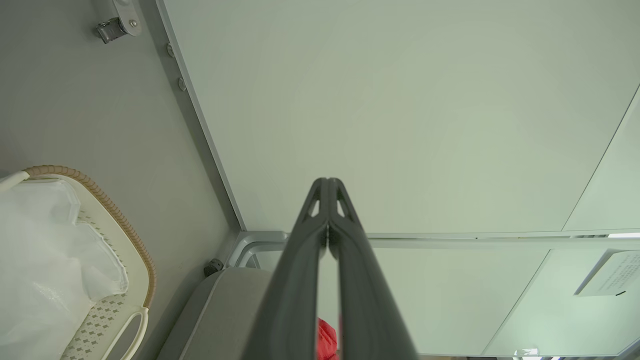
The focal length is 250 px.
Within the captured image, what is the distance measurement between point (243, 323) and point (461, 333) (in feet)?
3.914

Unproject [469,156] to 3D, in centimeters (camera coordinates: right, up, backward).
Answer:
(41.8, 4.3, -67.6)

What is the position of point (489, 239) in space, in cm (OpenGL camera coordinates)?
(59.9, -23.9, -84.8)

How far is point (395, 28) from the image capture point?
533 mm

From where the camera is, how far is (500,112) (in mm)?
597

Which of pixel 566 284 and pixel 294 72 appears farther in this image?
pixel 566 284

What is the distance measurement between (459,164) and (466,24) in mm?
360

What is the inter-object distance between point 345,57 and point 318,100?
124mm

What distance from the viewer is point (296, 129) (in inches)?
27.49

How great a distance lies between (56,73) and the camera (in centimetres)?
40.3

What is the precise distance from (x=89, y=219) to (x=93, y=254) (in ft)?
0.263

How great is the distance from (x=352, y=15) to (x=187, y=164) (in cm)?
62.0

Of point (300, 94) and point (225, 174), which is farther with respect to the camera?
point (225, 174)

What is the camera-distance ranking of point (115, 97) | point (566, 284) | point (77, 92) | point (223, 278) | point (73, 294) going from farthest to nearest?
1. point (566, 284)
2. point (223, 278)
3. point (115, 97)
4. point (77, 92)
5. point (73, 294)

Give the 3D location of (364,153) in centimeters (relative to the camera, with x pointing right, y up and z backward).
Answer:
(13.1, 5.6, -71.9)

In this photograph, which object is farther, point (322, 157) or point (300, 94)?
point (322, 157)

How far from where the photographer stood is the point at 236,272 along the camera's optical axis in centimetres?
74.2

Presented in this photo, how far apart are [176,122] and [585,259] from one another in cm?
148.1

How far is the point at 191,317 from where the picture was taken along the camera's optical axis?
625 millimetres

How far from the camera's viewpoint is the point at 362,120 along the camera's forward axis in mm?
664

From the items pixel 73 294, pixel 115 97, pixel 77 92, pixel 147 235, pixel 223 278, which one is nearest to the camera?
pixel 73 294

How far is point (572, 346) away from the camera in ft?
3.964

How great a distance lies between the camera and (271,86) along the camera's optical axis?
638 millimetres
